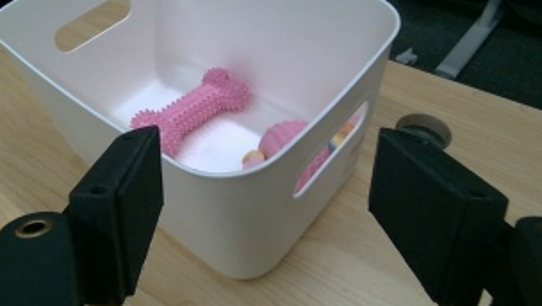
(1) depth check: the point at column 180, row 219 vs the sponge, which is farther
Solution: This image doesn't seem to have a sponge in it.
(2) Give a pixel on a pink bone toy, and its distance along the optical axis in centimetres.
Solution: column 191, row 111, 37 cm
(3) How far from the camera would you say the white bin at column 303, row 36 is in centimetres? Roughly is fine.
Solution: 32 cm
